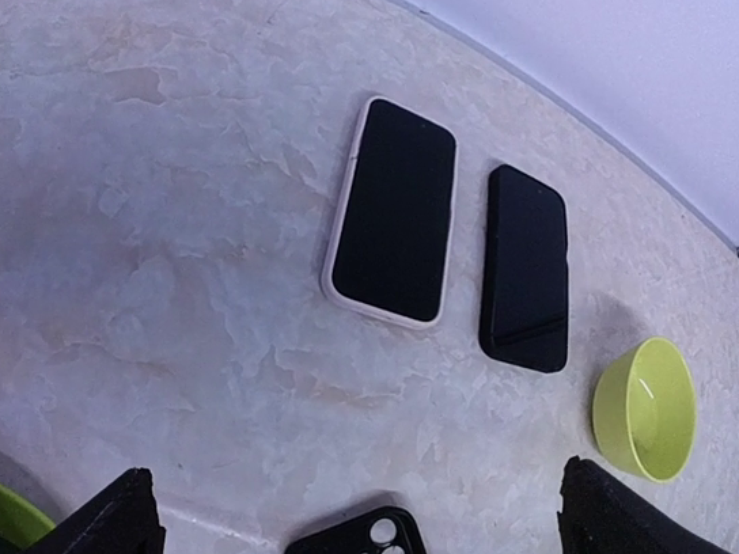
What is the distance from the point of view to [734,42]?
1.095ft

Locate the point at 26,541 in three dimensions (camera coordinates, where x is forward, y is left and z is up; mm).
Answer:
(155, 153, -122)

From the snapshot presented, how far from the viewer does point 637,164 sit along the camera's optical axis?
51.2 centimetres

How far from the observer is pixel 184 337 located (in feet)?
0.742

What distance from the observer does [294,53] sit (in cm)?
30.8

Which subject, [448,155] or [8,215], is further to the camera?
[448,155]

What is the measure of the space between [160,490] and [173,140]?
7.43 inches

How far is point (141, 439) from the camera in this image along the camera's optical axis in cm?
20.3

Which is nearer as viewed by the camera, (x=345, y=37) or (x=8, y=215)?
(x=8, y=215)

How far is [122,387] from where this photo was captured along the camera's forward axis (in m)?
0.205

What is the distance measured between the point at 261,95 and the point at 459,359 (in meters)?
0.210

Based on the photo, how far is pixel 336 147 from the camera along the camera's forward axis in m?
0.301

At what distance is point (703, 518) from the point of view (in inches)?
15.19

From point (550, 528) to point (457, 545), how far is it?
0.275ft

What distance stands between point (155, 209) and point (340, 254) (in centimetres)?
10.4

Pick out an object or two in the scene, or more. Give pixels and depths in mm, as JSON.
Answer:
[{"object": "white case", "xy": [393, 212], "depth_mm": 290}, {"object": "black phone-like slab", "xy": [525, 266], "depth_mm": 329}]

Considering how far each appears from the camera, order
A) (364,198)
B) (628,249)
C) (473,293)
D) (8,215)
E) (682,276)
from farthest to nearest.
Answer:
(682,276) > (628,249) > (473,293) > (364,198) > (8,215)

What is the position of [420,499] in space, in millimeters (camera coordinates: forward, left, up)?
(257, -30, -128)
